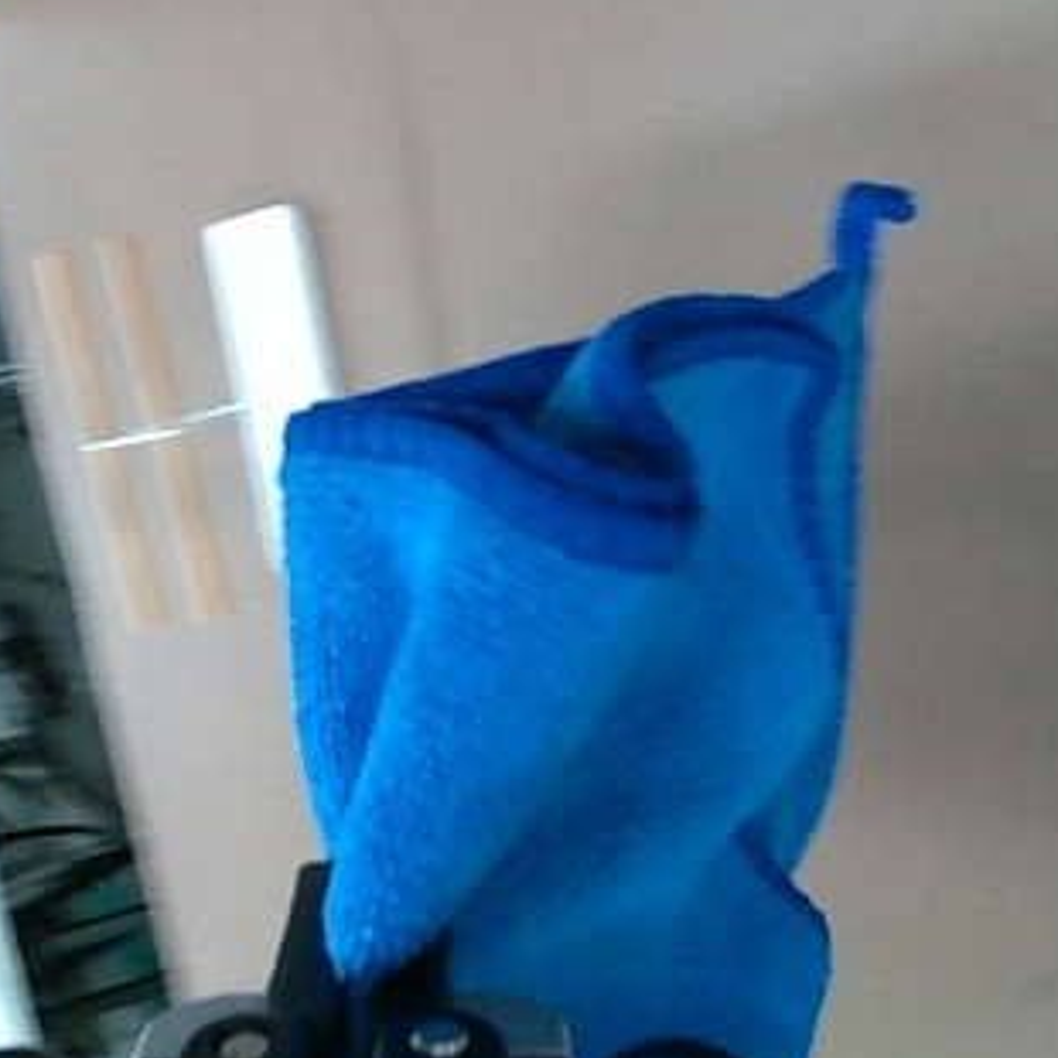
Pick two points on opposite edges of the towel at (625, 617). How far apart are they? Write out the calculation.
Physical span ≈ 7.4 cm
Edge pixels: (289, 581), (852, 642)
Apparent span = √((852 − 289)² + (642 − 581)²) = 566 px
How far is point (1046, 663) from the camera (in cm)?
47.6
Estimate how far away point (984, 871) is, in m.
0.52
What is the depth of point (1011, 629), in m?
0.48
